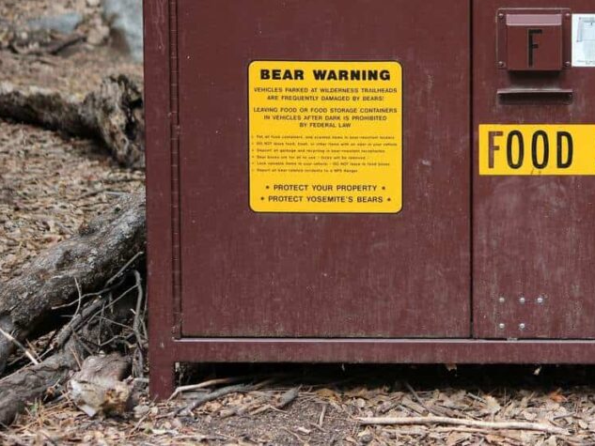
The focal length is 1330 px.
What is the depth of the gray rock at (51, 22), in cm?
862.5
